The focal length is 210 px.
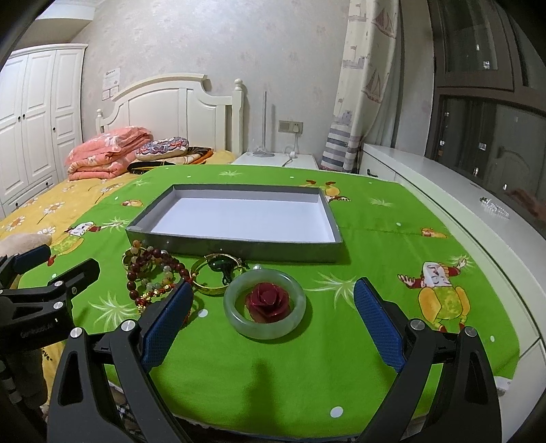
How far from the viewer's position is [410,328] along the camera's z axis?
0.205ft

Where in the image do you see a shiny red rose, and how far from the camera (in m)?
[269, 300], 0.177 m

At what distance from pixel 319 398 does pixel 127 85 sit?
222.2cm

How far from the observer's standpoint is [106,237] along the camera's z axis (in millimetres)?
269

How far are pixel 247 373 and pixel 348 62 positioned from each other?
1395mm

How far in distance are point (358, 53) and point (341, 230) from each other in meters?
1.179

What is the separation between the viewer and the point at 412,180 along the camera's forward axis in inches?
19.49

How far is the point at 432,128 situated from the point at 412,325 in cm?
120.6

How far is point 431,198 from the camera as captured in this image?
1.336 ft

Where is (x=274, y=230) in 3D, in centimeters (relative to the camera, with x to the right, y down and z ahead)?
(0.0, 0.8, 30.8)

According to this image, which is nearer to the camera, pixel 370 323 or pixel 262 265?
pixel 370 323

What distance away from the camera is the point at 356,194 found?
17.65 inches

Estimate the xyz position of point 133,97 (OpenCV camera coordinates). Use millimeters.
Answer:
(-1203, -1084, 1243)

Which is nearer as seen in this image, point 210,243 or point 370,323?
point 370,323

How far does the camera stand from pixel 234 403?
111 millimetres

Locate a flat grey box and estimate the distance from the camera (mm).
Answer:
(235, 247), 240 mm

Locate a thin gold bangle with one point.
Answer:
(213, 278)

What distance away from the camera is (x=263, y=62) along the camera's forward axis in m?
1.145

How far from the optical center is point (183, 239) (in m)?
0.237

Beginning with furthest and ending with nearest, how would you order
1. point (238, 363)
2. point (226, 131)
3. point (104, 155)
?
point (226, 131)
point (104, 155)
point (238, 363)
